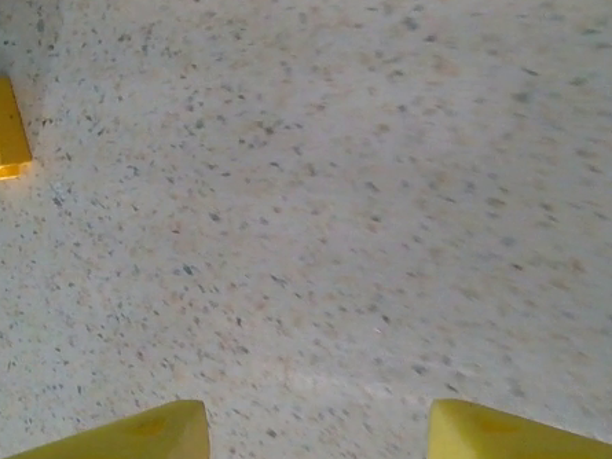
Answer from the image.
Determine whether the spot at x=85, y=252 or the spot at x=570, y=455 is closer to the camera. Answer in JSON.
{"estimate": "spot at x=570, y=455"}
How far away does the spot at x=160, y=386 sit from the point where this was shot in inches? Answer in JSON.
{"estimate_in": 9.4}
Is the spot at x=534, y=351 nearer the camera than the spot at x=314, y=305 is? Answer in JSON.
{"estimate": true}
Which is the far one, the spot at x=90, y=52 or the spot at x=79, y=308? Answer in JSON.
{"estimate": "spot at x=79, y=308"}
